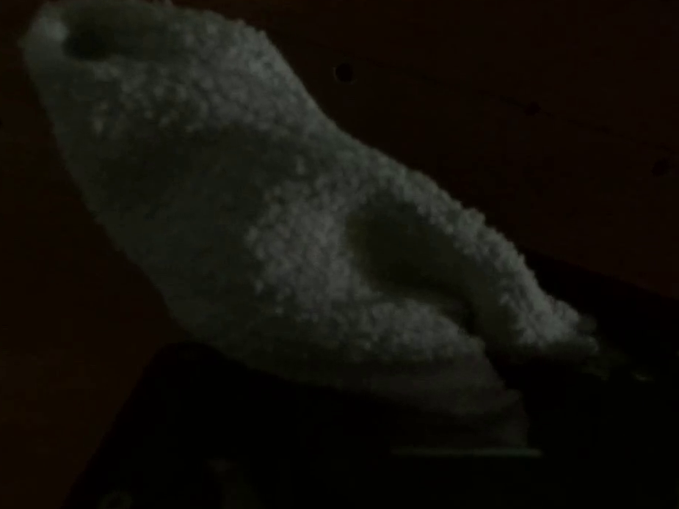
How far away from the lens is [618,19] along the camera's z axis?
25.6cm

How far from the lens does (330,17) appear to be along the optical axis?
248 mm

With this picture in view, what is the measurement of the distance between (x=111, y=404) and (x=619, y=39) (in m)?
0.31

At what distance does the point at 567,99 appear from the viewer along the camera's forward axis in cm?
26.1

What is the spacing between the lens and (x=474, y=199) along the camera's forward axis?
0.876ft

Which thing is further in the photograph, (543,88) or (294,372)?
(543,88)

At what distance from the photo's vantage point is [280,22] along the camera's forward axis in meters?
0.25

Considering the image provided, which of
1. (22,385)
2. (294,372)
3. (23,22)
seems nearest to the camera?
(294,372)

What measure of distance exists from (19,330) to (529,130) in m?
0.27

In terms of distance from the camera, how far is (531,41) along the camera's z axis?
0.26 metres

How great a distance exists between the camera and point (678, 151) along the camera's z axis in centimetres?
26.9

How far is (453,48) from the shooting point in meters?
0.25

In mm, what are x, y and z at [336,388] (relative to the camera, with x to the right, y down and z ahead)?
(-1, 25, 102)

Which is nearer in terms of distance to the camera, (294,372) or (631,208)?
(294,372)

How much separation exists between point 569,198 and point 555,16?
8.4 centimetres

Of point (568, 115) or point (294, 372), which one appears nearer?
point (294, 372)

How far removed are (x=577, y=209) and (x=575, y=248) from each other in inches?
0.77

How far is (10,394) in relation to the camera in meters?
0.27

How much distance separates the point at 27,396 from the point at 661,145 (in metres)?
0.34

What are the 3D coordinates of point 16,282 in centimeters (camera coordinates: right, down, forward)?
(-16.4, 1.4, 26.1)

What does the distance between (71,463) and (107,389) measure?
4.9 centimetres

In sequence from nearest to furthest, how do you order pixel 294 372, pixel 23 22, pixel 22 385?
pixel 294 372 → pixel 23 22 → pixel 22 385

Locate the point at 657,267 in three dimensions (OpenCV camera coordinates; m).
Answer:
(0.156, 0.006, 0.279)
